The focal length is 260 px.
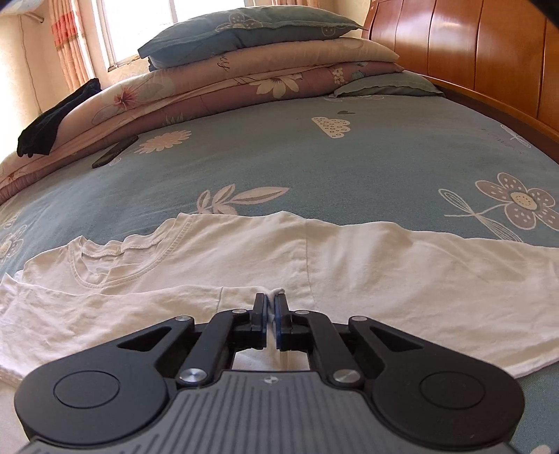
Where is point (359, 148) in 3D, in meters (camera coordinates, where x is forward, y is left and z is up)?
(0.369, -0.136, 0.141)

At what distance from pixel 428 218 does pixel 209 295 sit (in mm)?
226

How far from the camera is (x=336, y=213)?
10.21 inches

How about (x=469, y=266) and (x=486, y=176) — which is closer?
(x=469, y=266)

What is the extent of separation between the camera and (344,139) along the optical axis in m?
0.402

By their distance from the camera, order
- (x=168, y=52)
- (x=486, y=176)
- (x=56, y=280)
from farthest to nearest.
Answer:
(x=168, y=52)
(x=486, y=176)
(x=56, y=280)

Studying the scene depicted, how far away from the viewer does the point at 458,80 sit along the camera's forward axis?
0.559m

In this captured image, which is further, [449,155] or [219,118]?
[219,118]

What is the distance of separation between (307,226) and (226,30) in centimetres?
67.9

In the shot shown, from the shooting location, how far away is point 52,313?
20.5 cm

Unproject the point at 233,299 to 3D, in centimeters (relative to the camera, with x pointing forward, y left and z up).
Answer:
(19.7, 2.9, -4.6)

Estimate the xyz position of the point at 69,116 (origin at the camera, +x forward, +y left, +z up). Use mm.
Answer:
(619, 694, 425)

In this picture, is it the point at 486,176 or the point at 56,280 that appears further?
the point at 486,176

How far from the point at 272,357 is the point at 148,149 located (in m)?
0.569

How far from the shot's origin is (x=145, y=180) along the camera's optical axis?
1.351 ft

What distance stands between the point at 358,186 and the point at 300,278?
0.154m

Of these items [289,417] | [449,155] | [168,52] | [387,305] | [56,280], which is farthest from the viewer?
[168,52]

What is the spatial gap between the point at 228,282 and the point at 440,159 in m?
0.356

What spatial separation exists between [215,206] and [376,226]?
0.182 metres

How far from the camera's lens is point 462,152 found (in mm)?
339

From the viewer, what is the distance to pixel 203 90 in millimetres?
676

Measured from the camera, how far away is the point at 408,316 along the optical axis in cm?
15.6

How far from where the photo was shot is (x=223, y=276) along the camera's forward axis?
0.716 feet
